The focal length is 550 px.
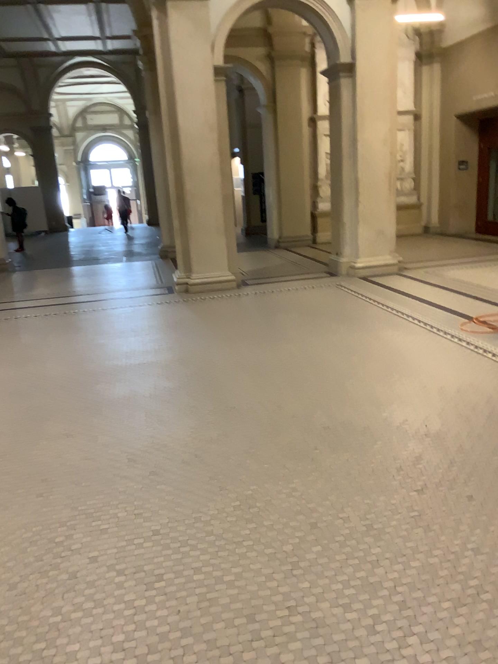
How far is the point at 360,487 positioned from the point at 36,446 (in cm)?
204

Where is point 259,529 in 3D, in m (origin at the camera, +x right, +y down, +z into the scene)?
(0.05, 0.93, 2.51)

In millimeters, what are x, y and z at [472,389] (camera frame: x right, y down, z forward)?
(1625, 467, 3992)

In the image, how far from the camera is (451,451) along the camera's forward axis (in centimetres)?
312

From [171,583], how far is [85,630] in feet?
1.16

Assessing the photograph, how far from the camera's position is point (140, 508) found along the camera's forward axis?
8.98ft

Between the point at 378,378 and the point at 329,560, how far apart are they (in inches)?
87.5

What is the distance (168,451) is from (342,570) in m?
1.42

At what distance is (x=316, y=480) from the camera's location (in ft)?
9.55

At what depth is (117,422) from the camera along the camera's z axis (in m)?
3.78

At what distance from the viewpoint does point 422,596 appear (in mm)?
2061

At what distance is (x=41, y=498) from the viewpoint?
9.48ft

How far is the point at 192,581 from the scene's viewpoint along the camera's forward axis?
2.21 meters

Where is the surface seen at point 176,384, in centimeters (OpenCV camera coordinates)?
(-58, 48, 446)

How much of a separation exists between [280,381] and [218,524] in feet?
6.35

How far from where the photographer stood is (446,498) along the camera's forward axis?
8.77ft

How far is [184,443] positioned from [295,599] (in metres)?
1.49

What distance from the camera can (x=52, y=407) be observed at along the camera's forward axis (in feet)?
13.5
